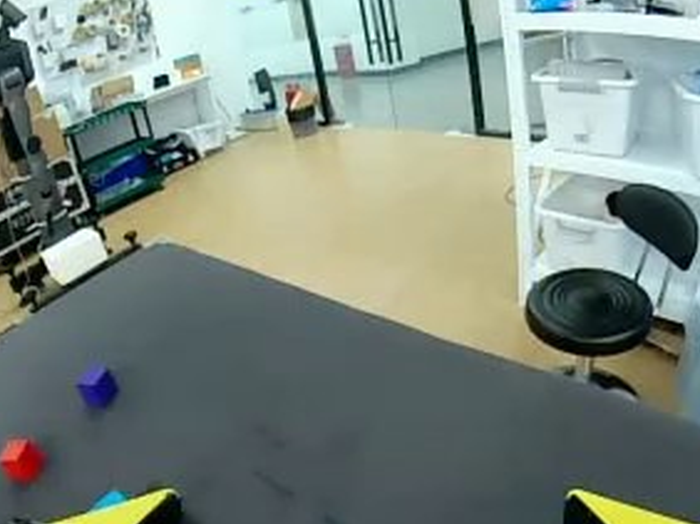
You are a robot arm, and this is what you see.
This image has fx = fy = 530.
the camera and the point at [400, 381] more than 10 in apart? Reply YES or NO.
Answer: YES
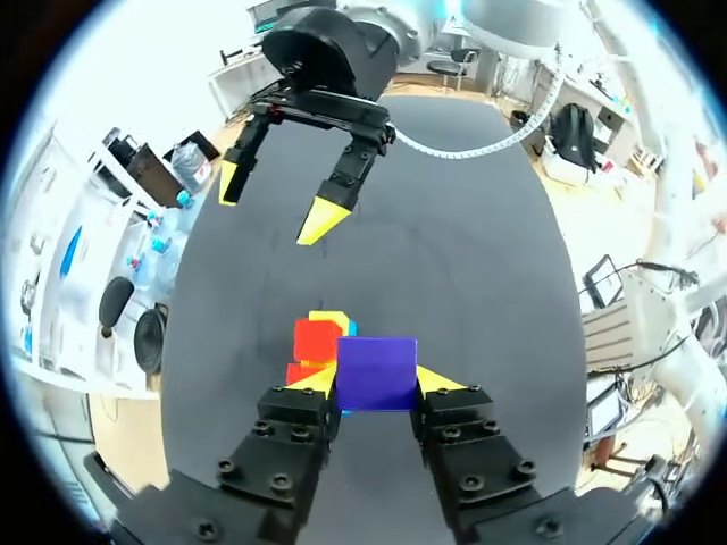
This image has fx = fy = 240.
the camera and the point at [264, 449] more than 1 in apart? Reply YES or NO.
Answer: YES
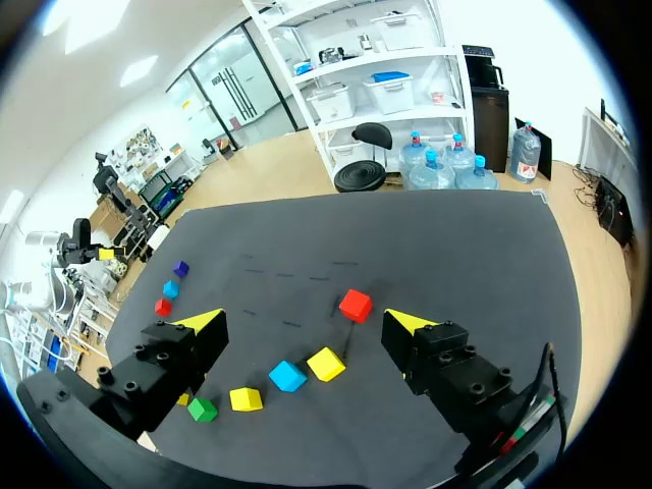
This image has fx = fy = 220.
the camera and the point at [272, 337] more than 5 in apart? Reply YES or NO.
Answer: YES
